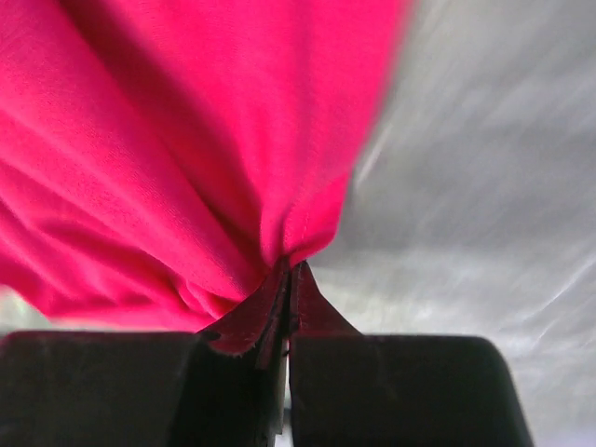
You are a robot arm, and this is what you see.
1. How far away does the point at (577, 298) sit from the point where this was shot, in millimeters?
About 162 millimeters
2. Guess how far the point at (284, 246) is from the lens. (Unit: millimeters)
About 148 millimeters
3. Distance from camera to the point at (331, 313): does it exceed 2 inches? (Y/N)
Y
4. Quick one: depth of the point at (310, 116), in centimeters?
About 10.7 centimeters
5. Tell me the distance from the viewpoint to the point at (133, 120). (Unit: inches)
About 4.7 inches
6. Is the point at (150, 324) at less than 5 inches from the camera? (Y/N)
N
